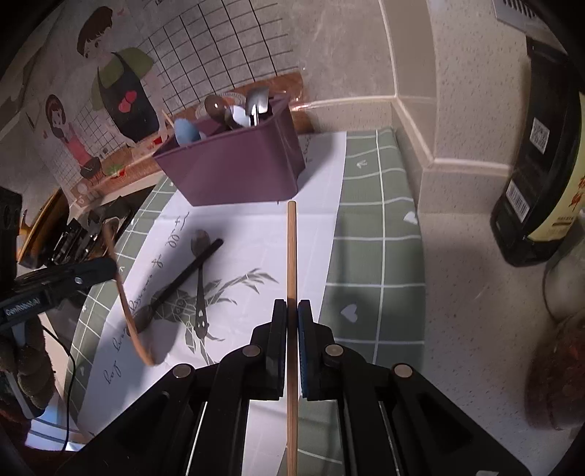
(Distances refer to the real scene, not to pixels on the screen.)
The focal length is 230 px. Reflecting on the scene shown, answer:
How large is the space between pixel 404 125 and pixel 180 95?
1.324 feet

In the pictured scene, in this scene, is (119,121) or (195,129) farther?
(119,121)

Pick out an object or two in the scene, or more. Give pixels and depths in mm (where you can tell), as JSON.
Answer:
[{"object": "table", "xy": [456, 293], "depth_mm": 149}, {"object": "chopstick", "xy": [291, 256]}]

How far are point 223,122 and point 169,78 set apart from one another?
0.222 meters

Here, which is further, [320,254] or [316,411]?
[320,254]

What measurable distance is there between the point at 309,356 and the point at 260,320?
0.384 feet

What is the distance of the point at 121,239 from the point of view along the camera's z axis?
1.074 ft

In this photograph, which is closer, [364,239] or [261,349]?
[261,349]

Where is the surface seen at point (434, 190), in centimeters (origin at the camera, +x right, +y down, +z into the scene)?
(13.7, -5.6, 18.1)

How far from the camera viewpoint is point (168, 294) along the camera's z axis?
235 mm

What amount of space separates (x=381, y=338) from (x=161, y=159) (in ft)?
1.043

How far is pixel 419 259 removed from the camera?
17.0cm

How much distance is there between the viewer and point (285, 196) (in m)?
0.266

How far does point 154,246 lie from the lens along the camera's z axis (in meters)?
0.299

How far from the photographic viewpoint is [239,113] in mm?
242

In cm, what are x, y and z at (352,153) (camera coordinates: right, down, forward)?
(8.5, -13.3, 28.9)

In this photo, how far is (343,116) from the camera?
12.52 inches

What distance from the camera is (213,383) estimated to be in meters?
0.060
